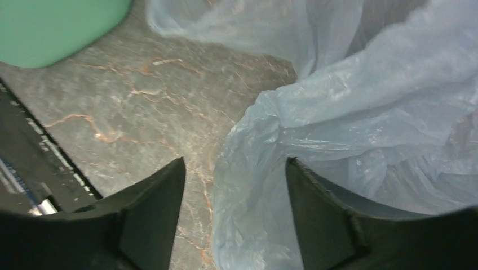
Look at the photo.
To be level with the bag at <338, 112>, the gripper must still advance four centimetres.
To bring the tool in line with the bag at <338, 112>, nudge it right.
